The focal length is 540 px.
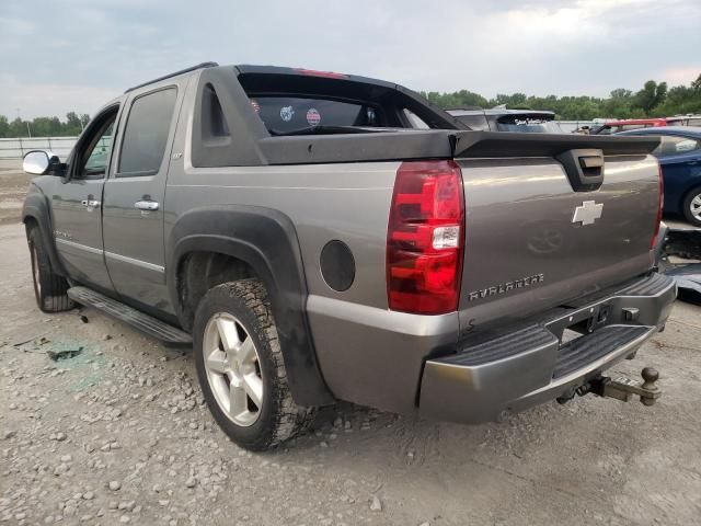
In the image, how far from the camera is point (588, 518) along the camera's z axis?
214 centimetres

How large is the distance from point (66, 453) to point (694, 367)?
375 centimetres

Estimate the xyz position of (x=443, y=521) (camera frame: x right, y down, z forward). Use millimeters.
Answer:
(368, 1025, 2152)

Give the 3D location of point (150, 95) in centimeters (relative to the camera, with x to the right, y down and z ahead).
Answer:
(-125, -104, 339)

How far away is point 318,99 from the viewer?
344 centimetres

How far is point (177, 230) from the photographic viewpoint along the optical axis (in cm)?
277

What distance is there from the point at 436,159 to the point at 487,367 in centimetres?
71

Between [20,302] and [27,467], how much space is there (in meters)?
3.35

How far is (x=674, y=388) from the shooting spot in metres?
3.24

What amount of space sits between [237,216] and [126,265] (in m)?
1.41

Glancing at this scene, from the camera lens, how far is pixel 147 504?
227 cm

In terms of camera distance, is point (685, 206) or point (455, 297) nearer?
point (455, 297)

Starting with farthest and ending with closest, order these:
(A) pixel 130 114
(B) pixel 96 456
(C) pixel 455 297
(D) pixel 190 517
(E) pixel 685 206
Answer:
(E) pixel 685 206, (A) pixel 130 114, (B) pixel 96 456, (D) pixel 190 517, (C) pixel 455 297

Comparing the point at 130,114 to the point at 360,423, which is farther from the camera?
the point at 130,114

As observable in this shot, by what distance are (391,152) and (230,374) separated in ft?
4.62

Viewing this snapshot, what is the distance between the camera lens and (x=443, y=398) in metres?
1.84

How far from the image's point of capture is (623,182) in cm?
248

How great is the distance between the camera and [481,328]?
6.44ft

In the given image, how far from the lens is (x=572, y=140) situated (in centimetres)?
214

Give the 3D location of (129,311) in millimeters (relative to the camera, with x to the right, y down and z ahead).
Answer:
(-1463, 323, 3590)

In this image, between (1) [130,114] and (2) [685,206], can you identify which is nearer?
(1) [130,114]

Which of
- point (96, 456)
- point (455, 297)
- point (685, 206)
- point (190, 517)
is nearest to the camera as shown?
point (455, 297)

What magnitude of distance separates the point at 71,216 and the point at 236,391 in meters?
2.35
